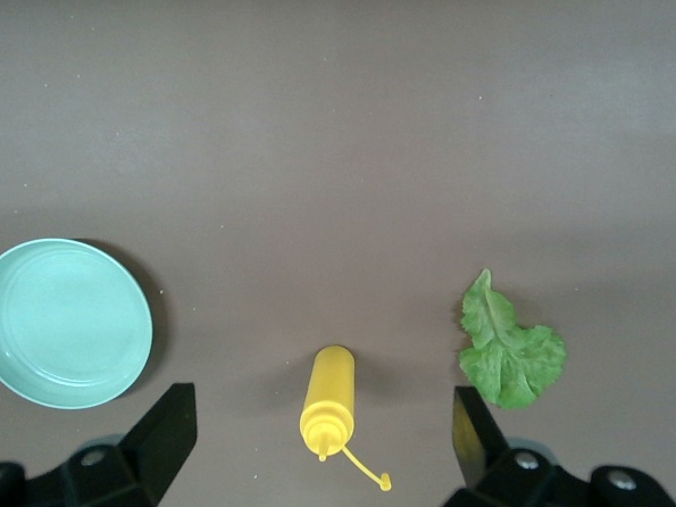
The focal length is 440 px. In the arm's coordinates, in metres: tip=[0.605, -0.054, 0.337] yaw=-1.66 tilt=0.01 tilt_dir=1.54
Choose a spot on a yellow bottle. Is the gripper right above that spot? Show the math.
Yellow bottle: pixel (327, 415)
Spot straight below the gripper: (346, 254)
Gap right in the picture ≈ -0.015 m
Gap up in the picture ≈ -0.116 m
Picture right, in the arm's axes = (cos(yaw), sin(yaw)) = (cos(-1.66), sin(-1.66)) = (-0.089, -0.996)
Picture up, in the arm's axes = (-sin(yaw), cos(yaw)) = (0.996, -0.089)
Move = gap right · picture right + gap up · picture up = -0.015 · (-0.089, -0.996) + (-0.116) · (0.996, -0.089) = (-0.114, 0.025) m
Target = tip + move = (0.605, -0.054) + (-0.114, 0.025) = (0.491, -0.029) m
Length of the move = √((-0.114)² + 0.025²) = 0.117 m
Lined up (within 0.02 m)? 0.117 ≥ 0.02, so no
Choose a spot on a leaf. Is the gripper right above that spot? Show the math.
Leaf: pixel (511, 362)
Spot straight below the gripper: (346, 254)
Gap right in the picture ≈ 0.190 m
Gap up in the picture ≈ -0.128 m
Picture right, in the arm's axes = (cos(yaw), sin(yaw)) = (cos(-1.66), sin(-1.66)) = (-0.089, -0.996)
Picture up, in the arm's axes = (-sin(yaw), cos(yaw)) = (0.996, -0.089)
Move = gap right · picture right + gap up · picture up = 0.190 · (-0.089, -0.996) + (-0.128) · (0.996, -0.089) = (-0.144, -0.178) m
Target = tip + move = (0.605, -0.054) + (-0.144, -0.178) = (0.461, -0.232) m
Length of the move = √((-0.144)² + (-0.178)²) = 0.229 m
Lined up (within 0.02 m)? 0.229 ≥ 0.02, so no
